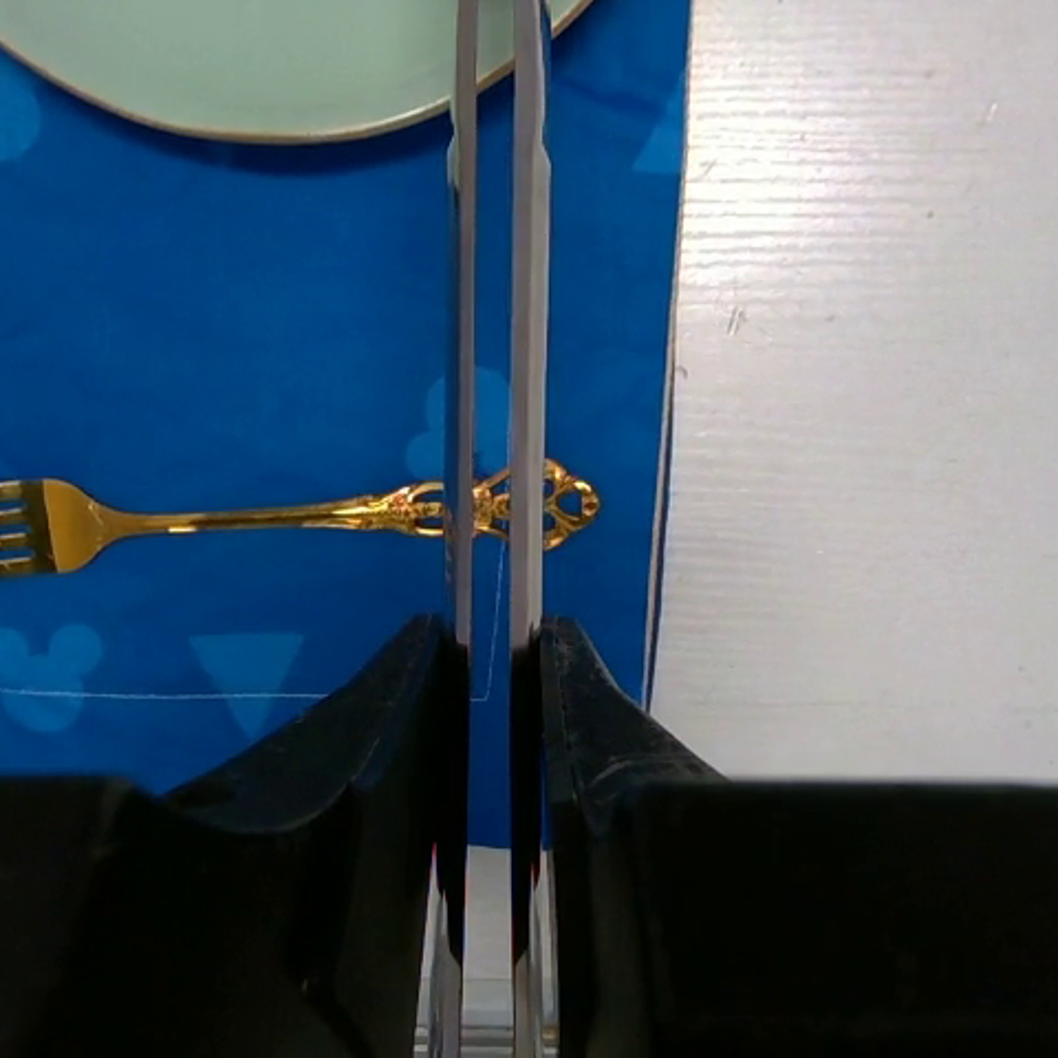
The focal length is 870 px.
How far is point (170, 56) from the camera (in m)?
0.205
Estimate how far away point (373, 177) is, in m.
0.223
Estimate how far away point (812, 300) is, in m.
0.232
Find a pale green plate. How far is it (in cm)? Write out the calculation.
Location: (289, 71)
Endpoints: (38, 70), (450, 70)
Span in pixels = 450 - 38 = 412 px
True span ≈ 9.6 cm
Depth = focal length * true span / span in pixels = 870 * 9.6 / 412 = 20.3 cm
